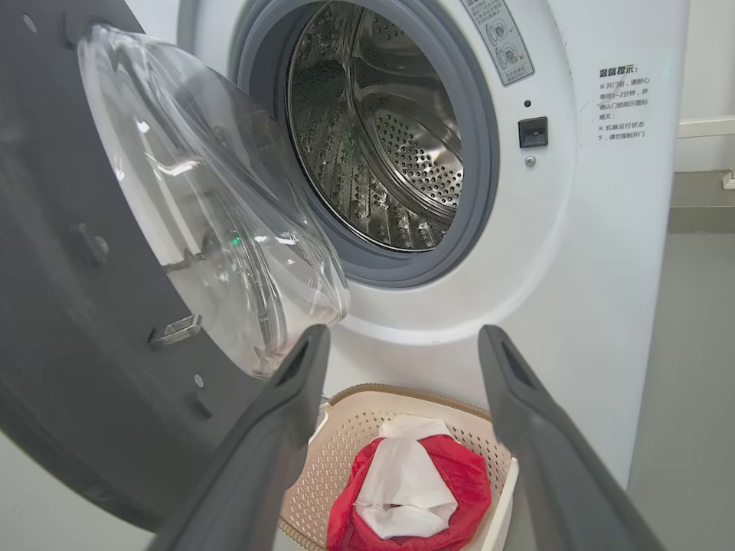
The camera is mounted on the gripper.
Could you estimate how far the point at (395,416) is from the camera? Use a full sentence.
As far as I can tell, the point at (395,416) is 23.0 inches from the camera.
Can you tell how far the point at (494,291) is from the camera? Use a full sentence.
Seen from the camera, the point at (494,291) lies at a depth of 16.0 inches.
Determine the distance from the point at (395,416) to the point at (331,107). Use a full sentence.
A straight line from the point at (395,416) to the point at (331,107) would be 23.1 inches long.
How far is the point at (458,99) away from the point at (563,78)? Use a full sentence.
The segment joining the point at (458,99) and the point at (563,78) has a length of 3.3 inches.
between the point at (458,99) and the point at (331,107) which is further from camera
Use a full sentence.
Out of the point at (458,99) and the point at (331,107), the one further from the camera is the point at (331,107).
